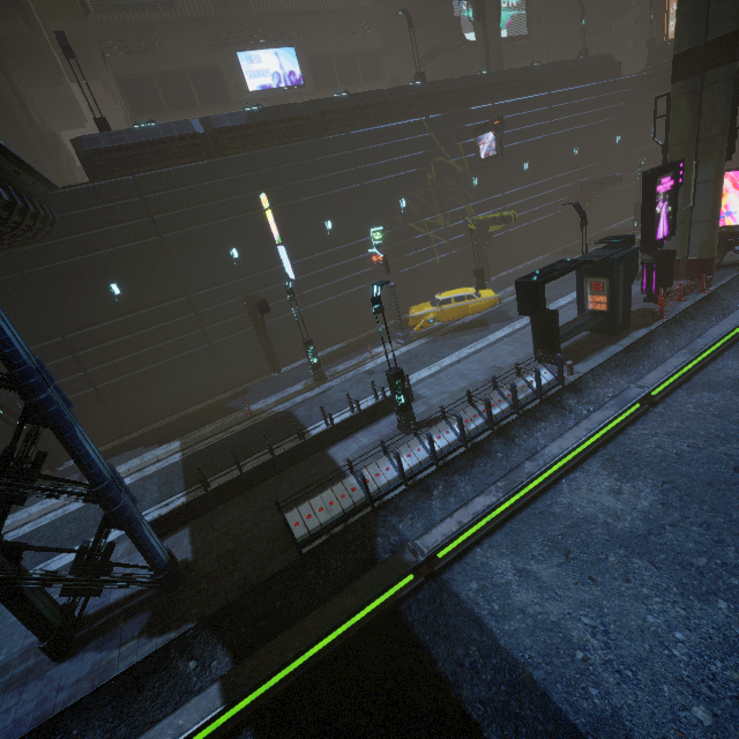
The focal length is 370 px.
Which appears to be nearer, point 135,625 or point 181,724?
point 181,724

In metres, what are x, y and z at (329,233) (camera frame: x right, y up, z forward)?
(-2.49, 8.50, 23.14)

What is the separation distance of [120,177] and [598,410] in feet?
75.7

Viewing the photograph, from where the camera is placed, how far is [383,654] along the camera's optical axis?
26.9 feet

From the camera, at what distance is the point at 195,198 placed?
1912 centimetres

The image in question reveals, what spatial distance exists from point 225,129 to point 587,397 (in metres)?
21.6

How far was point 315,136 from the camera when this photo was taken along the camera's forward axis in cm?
2159

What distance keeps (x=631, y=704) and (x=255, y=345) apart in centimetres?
2115

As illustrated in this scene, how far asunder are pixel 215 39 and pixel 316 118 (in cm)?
1763

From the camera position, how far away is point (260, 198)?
20.3 metres

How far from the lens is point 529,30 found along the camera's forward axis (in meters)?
39.6

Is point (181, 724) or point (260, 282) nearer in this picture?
point (181, 724)

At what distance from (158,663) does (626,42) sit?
77449 mm

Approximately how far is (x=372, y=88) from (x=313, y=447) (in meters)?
38.6

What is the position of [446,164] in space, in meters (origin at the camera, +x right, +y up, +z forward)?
(5.33, 14.24, 25.67)

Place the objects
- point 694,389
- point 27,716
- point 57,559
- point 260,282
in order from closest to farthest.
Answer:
point 27,716 → point 57,559 → point 694,389 → point 260,282

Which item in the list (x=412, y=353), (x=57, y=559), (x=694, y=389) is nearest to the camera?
(x=57, y=559)

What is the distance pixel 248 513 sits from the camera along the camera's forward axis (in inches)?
469

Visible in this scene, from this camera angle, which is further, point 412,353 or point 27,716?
point 412,353

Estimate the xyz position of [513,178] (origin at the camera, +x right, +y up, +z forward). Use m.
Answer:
(11.31, 15.04, 29.08)

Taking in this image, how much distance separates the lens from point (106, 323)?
18609 millimetres

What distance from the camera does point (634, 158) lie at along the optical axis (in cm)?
3525

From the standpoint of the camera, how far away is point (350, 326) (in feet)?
83.2
